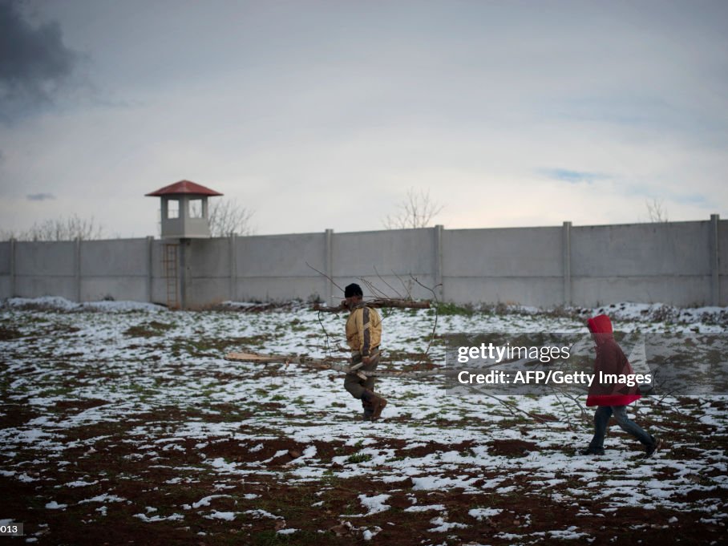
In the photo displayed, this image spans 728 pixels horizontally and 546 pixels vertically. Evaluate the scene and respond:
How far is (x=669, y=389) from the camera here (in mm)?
12146

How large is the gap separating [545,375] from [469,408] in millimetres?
3518

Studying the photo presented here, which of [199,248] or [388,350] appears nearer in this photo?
[388,350]

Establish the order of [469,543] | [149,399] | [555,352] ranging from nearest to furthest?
[469,543] → [149,399] → [555,352]

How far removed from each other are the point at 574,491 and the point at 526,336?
36.3ft

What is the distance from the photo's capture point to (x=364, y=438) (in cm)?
871

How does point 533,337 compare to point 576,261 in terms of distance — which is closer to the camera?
point 533,337

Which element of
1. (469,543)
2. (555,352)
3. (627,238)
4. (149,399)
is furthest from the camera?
(627,238)

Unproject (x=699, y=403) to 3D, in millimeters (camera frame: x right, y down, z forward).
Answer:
(4584, 1786, 10631)

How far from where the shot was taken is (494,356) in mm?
15846

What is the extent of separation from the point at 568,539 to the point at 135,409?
24.8 feet

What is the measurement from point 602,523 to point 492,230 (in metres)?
18.7

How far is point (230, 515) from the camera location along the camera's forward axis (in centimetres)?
609

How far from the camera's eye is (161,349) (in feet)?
56.2

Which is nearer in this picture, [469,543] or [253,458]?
[469,543]

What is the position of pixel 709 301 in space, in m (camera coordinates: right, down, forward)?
(9.25, 0.75, 20.81)

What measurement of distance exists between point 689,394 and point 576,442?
3969 millimetres

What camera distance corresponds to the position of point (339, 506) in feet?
20.7

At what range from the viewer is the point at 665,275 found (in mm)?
21452

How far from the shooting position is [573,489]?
6.39 meters

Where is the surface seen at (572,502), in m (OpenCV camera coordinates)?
(1.62, 1.78, 6.05)

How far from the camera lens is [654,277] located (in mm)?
21608

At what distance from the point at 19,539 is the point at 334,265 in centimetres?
2084
